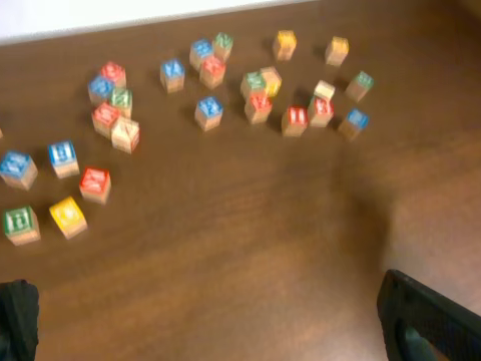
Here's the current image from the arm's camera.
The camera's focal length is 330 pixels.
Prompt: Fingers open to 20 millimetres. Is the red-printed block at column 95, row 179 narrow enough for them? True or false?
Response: false

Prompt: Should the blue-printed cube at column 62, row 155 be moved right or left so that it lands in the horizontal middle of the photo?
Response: right

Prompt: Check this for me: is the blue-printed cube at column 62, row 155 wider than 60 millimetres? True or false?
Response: false

